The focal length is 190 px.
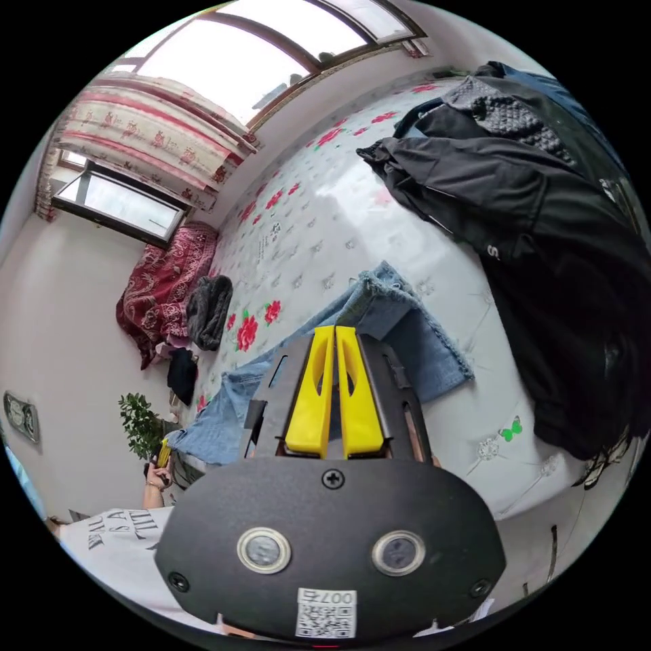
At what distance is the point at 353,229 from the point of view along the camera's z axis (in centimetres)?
55.4

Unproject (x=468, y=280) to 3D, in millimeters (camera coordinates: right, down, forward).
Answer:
(289, -106, 318)

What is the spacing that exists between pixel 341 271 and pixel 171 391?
1.752 metres

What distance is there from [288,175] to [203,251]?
47.69 inches

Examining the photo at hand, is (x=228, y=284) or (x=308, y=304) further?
(x=228, y=284)

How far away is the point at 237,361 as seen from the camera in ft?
2.619

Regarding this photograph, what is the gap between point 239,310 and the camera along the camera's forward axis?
3.008 feet

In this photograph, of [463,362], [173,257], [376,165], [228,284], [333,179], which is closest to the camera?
[463,362]

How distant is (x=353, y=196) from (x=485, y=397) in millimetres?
729

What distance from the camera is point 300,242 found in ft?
2.360

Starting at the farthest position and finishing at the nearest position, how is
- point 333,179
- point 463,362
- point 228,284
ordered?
1. point 228,284
2. point 333,179
3. point 463,362

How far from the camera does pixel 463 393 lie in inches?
11.06

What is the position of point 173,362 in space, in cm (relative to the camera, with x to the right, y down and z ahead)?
(-124.2, 24.0, 123.3)

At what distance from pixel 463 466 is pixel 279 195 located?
5.010 ft

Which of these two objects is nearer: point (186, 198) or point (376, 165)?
point (376, 165)

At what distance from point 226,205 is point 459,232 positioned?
227.6 centimetres

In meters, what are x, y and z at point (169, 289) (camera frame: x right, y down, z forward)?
(-1.404, -0.385, 1.325)

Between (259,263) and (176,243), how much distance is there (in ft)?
4.849

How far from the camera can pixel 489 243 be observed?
22.6cm

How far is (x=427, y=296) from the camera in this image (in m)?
0.369

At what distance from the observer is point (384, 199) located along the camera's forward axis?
19.87 inches

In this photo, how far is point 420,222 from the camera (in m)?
0.414

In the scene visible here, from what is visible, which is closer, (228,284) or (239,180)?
(228,284)
